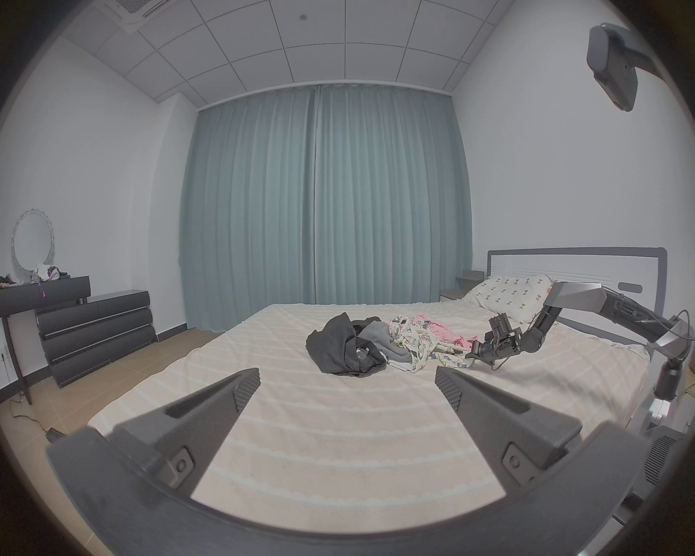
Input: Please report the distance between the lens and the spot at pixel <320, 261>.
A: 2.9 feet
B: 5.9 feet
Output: B: 5.9 feet
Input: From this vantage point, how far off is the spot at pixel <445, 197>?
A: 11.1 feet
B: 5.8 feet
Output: B: 5.8 feet
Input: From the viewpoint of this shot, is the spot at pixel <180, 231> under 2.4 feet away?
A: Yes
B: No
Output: B: No
